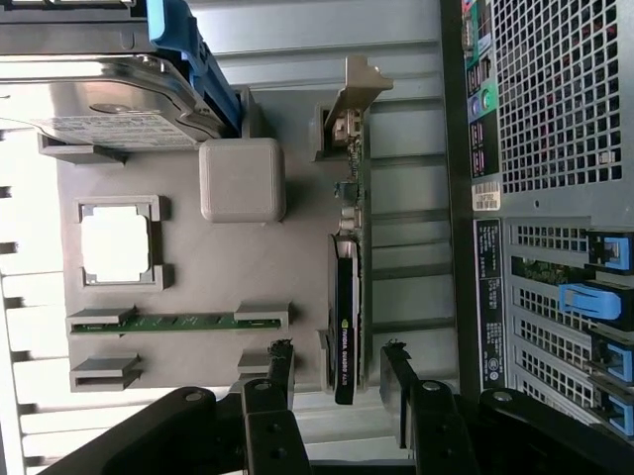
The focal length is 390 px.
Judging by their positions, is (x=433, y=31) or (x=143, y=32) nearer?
(x=143, y=32)

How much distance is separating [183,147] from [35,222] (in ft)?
0.414

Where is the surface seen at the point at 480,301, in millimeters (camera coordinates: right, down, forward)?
(115, 41, 270)

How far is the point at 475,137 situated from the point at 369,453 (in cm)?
23.9

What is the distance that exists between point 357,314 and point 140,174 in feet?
0.591

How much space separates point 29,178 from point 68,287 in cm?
8.3

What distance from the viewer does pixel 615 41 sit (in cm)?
13.8

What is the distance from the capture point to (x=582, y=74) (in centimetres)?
15.4

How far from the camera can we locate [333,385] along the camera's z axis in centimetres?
21.8

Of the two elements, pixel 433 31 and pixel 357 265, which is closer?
pixel 357 265

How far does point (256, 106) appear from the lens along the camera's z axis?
253 mm

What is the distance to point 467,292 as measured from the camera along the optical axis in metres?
0.270

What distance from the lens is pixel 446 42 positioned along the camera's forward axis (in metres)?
0.256

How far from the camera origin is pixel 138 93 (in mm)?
145

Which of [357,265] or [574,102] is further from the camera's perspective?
[357,265]

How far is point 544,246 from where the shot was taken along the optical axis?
221mm

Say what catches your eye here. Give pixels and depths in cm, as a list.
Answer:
- memory stick [179, 321]: 26.4 cm
- square processor [115, 246]: 25.7 cm
- hard drive [99, 104]: 15.7 cm
- grey parts fixture [248, 267]: 27.6 cm
- gpu [345, 296]: 20.2 cm
- silver end bracket [353, 87]: 15.5 cm

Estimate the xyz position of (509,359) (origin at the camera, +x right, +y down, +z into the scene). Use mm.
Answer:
(134, 81, 267)
